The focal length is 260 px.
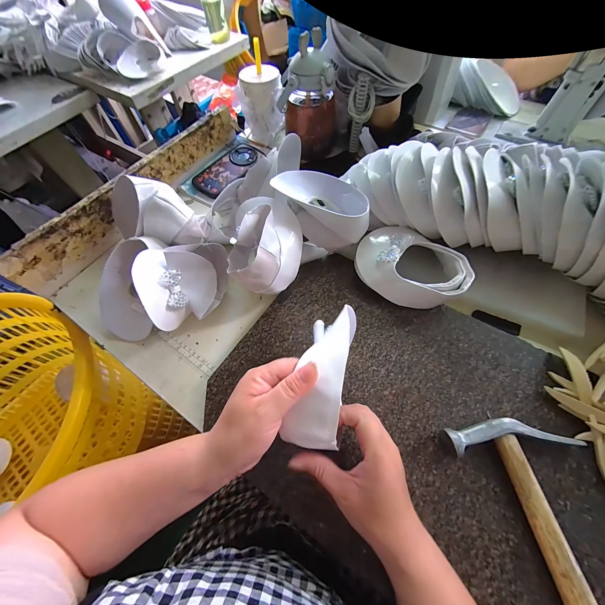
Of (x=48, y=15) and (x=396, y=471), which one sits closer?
(x=396, y=471)

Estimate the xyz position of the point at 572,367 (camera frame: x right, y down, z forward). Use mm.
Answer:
(331, 79, 315)

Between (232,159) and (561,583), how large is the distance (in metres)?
0.78

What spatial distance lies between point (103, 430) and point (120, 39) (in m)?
1.12

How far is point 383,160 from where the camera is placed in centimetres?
39.4

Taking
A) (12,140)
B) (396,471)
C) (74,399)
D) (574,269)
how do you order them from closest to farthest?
(396,471)
(574,269)
(74,399)
(12,140)

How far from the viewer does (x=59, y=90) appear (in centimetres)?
85.5

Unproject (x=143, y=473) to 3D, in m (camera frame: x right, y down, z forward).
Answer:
(-0.141, 0.151, 0.227)

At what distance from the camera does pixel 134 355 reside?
0.41 metres

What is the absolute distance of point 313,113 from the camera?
1.664ft

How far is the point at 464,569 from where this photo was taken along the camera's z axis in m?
0.25

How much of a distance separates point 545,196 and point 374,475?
1.252 feet

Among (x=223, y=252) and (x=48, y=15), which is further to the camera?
(x=48, y=15)

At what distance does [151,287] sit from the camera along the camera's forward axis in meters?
0.33

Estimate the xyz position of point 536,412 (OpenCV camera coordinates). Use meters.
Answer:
(0.285, 0.134, 0.313)

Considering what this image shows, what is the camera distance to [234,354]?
374 millimetres

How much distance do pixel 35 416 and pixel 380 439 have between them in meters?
0.87

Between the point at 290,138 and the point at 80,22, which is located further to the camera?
the point at 80,22

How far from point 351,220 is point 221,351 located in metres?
0.28

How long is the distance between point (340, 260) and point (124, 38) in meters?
1.04

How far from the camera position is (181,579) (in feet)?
0.62

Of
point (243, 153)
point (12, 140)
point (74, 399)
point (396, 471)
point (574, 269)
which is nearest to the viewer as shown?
point (396, 471)

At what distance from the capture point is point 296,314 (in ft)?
1.31
